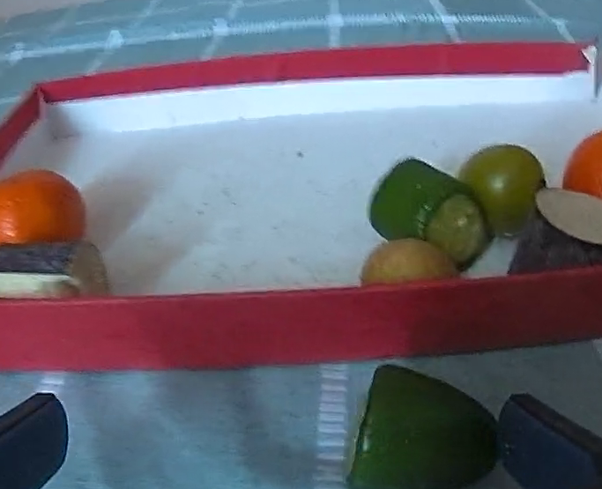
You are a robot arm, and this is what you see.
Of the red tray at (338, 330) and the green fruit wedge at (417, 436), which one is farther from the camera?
the red tray
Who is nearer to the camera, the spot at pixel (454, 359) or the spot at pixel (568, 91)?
the spot at pixel (454, 359)
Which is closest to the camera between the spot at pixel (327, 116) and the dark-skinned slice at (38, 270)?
the dark-skinned slice at (38, 270)
